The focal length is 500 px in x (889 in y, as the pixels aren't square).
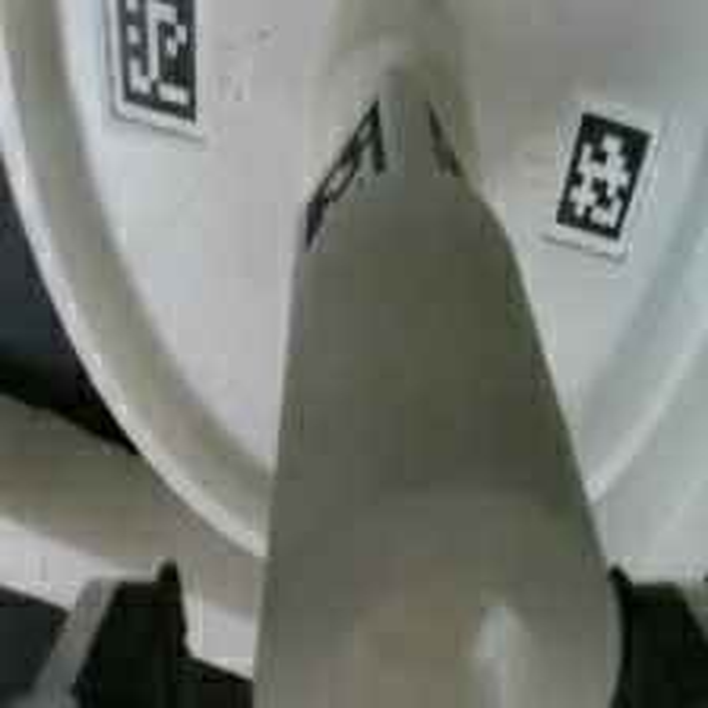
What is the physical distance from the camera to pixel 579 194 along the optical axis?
0.147 meters

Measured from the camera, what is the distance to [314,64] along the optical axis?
13.5 cm

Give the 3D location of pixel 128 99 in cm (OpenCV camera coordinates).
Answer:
(-6.4, -3.9, 14.0)

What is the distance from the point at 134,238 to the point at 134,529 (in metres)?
0.060

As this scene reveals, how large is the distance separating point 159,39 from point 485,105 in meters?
0.089

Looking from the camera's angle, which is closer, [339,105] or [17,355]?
[339,105]

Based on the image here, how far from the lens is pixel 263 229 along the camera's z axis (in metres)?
0.153

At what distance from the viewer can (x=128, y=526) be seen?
0.177m

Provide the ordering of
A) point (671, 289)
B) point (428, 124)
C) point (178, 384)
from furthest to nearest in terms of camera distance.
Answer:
point (178, 384)
point (671, 289)
point (428, 124)

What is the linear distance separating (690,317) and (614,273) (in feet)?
0.073

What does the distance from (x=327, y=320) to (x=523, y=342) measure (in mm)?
28

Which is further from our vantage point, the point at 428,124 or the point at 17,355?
the point at 17,355

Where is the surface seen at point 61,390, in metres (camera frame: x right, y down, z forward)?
(-0.107, 0.009, 0.180)

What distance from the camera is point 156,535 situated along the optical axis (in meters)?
0.178

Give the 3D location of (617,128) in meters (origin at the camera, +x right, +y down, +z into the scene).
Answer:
(0.072, -0.034, 0.139)

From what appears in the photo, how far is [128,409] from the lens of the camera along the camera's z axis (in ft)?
0.536

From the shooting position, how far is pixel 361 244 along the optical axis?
75 mm

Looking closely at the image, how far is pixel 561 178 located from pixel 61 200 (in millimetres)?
144

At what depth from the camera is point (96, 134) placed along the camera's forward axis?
14.3 centimetres

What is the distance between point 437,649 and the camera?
7.4 centimetres

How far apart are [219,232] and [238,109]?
0.079 feet

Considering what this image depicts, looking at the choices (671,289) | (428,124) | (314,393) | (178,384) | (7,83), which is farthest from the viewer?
(178,384)
